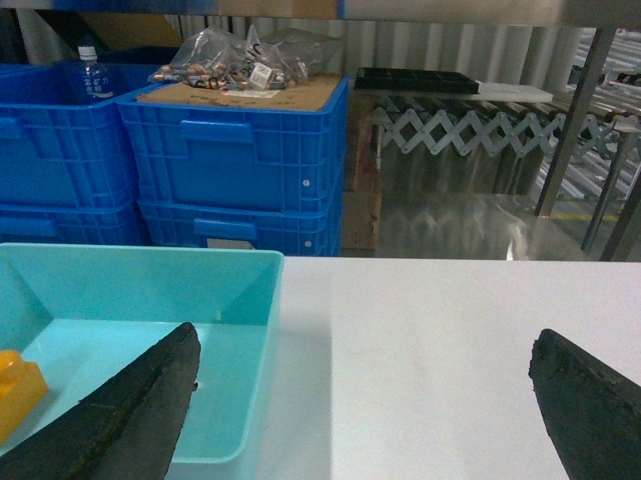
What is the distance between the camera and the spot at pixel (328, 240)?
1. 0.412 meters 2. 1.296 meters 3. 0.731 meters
3.

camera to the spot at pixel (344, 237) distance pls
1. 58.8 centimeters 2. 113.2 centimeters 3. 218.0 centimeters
2.

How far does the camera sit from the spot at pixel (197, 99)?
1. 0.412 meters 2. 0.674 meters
2.

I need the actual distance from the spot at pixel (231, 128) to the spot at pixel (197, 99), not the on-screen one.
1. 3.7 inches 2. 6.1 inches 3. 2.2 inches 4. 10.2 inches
2.

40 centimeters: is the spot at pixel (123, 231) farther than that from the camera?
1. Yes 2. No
1.

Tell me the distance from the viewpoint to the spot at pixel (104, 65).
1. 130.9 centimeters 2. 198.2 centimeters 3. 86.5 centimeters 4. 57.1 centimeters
3.

